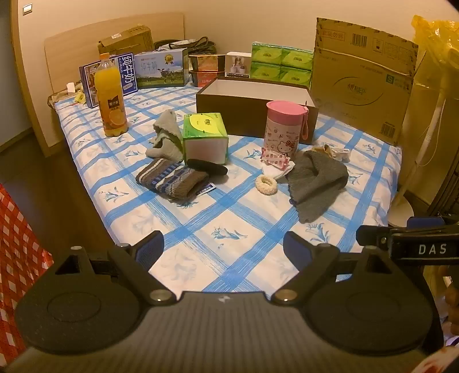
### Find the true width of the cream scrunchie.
Maybe 5 cm.

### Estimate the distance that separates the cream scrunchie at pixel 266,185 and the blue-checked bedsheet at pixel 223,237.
Roughly 15 cm.

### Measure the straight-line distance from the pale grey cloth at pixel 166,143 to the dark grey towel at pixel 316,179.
The distance is about 34 cm.

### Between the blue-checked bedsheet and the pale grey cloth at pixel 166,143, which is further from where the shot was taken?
The farther one is the pale grey cloth.

